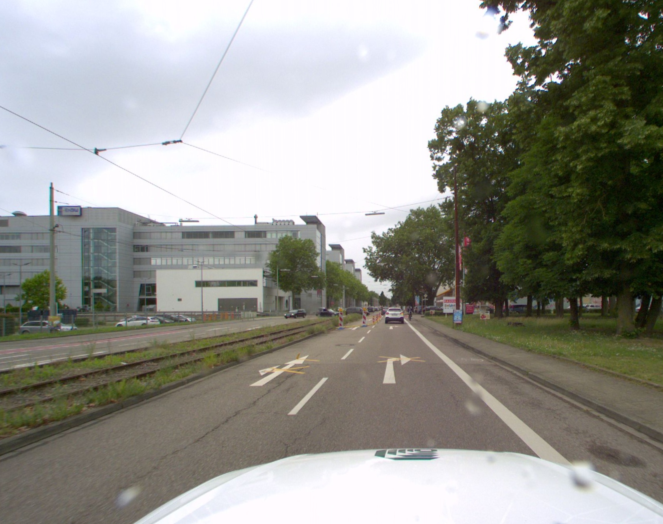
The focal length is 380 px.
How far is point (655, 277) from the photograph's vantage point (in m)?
13.6

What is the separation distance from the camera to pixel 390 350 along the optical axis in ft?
44.7

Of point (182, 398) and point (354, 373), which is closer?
point (182, 398)

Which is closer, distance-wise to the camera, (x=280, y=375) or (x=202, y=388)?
(x=202, y=388)

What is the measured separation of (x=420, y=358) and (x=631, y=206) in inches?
419

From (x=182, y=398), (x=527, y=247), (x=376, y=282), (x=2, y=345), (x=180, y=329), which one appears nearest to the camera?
(x=182, y=398)

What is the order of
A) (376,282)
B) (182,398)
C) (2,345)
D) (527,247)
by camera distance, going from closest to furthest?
(182,398) < (527,247) < (2,345) < (376,282)

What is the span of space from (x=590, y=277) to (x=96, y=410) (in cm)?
1647

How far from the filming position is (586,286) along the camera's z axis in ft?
51.3

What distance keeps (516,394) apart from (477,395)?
2.26ft

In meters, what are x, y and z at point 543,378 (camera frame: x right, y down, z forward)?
(4.33, 2.33, 7.01)

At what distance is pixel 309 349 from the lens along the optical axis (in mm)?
15023

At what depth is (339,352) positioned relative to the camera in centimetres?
1362

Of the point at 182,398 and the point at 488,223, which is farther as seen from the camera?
the point at 488,223

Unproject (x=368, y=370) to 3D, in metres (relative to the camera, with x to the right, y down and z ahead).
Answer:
(0.96, 2.67, 9.35)

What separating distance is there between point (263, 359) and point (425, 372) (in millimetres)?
5621

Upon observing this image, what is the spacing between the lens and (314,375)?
8811 millimetres

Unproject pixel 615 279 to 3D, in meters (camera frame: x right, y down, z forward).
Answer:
(12.03, 0.64, 14.37)

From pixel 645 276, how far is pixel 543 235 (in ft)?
19.3

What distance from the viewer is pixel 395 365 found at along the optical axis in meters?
9.90

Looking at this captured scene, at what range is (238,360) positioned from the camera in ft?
37.5

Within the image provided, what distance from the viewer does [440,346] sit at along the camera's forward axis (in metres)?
15.1

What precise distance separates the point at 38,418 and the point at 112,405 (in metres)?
1.17
